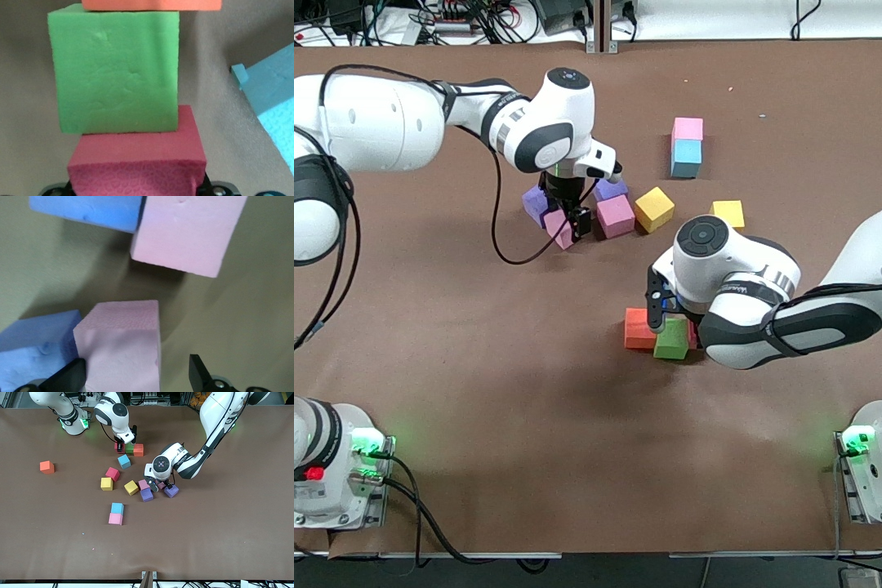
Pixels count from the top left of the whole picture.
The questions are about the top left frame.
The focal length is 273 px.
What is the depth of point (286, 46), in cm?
17.7
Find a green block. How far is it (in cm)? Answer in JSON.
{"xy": [117, 69], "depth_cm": 11.6}
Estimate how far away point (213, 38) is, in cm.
17.8
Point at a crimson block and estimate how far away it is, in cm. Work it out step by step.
Position in the image: (136, 181)
Opposite edges: (76, 193), (205, 164)
Apparent span = sqrt((205 - 76)**2 + (193 - 164)**2) = 132 px
True span ~ 5.5 cm
Depth = focal length * true span / apparent span = 273 * 5.5 / 132 = 11.4 cm
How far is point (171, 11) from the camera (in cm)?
10.5
